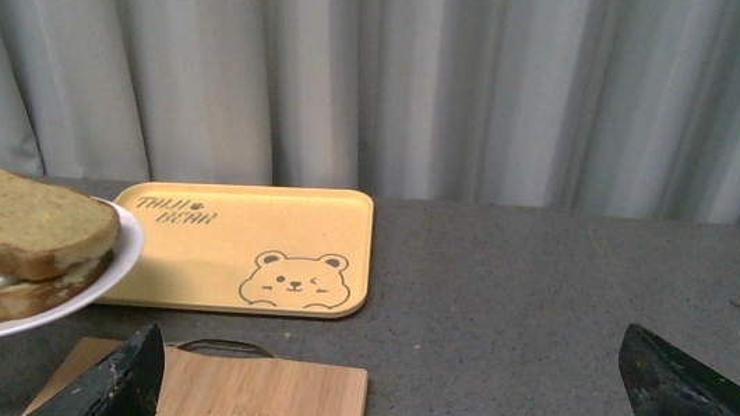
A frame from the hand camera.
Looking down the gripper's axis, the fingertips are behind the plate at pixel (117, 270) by 10.2 in.
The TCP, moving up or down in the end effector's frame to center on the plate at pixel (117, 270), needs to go 6.8 in down.
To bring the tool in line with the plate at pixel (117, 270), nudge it left.
